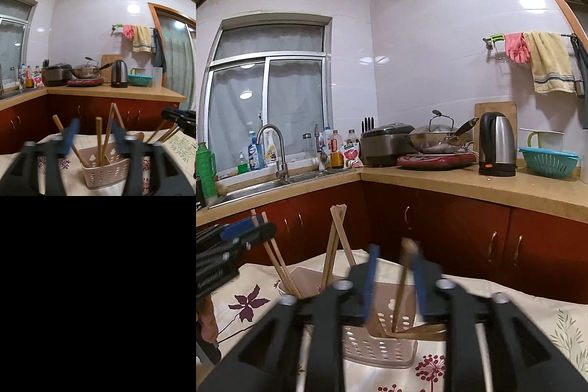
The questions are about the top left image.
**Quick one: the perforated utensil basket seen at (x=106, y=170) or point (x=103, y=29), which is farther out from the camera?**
Point (x=103, y=29)

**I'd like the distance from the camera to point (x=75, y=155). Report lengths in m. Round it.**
~0.32 m

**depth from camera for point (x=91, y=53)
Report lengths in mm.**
~1114 mm

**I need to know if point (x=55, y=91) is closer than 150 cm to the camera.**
Yes

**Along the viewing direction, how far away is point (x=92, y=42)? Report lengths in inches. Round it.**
~42 in

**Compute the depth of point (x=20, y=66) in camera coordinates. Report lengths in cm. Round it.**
~77 cm

